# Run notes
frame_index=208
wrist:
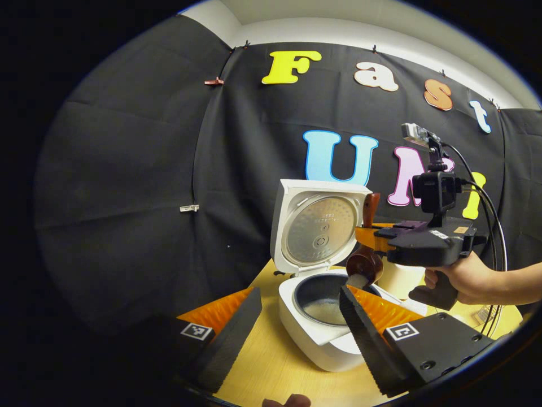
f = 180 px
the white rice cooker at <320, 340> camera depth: 0.21 meters
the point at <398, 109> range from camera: 0.58 meters
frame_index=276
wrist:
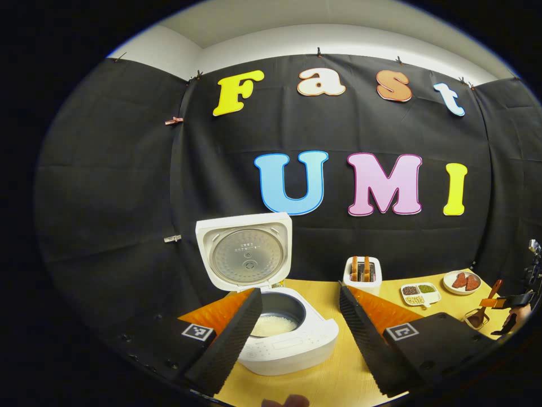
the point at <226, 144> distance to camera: 0.85 meters
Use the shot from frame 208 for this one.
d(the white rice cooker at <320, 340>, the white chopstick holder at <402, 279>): 0.38 meters
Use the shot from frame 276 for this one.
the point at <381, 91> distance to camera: 0.59 meters
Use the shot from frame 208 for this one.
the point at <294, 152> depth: 0.75 meters
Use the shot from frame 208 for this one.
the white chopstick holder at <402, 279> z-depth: 0.40 meters
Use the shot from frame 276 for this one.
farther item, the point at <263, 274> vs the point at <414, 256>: the point at <414, 256>
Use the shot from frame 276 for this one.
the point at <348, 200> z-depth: 0.71 meters
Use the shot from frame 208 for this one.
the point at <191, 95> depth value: 0.65 meters
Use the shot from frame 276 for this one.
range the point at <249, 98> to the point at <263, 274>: 0.90 meters
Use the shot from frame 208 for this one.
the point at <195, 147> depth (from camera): 0.78 meters
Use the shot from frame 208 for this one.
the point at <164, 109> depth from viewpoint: 0.56 meters
